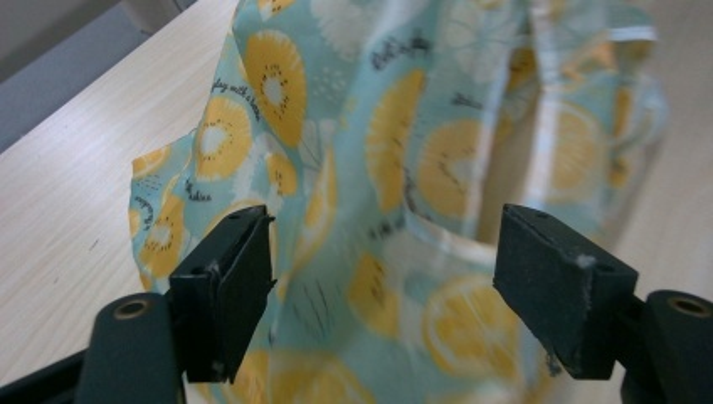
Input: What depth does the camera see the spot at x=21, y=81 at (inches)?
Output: Depth: 75 inches.
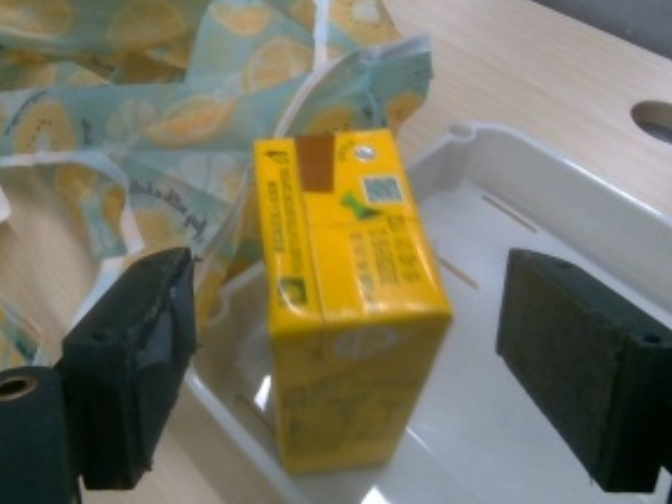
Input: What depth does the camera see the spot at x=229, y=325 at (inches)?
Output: Depth: 8 inches.
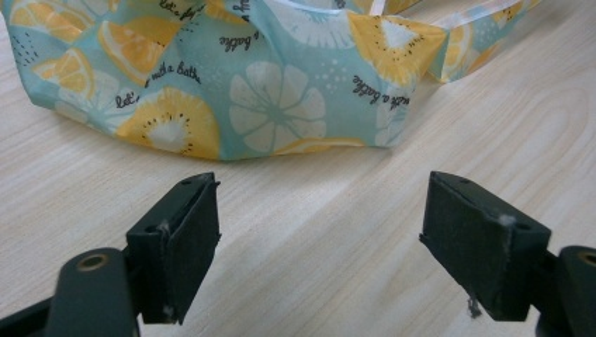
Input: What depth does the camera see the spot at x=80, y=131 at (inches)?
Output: Depth: 6 inches.
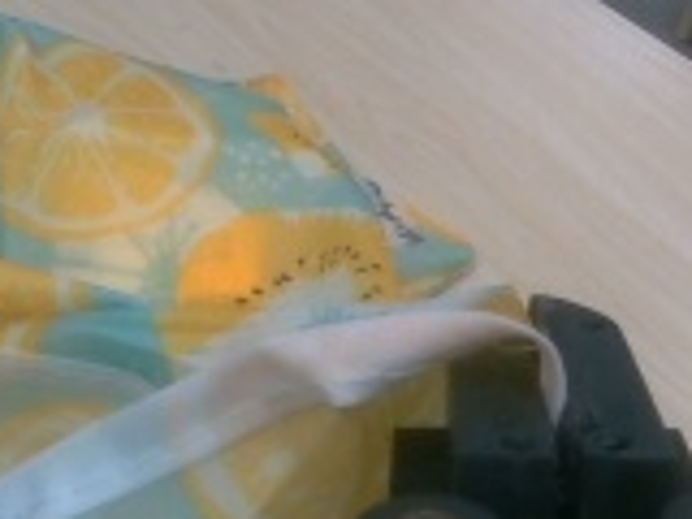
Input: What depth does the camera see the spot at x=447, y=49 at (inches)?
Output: Depth: 17 inches.
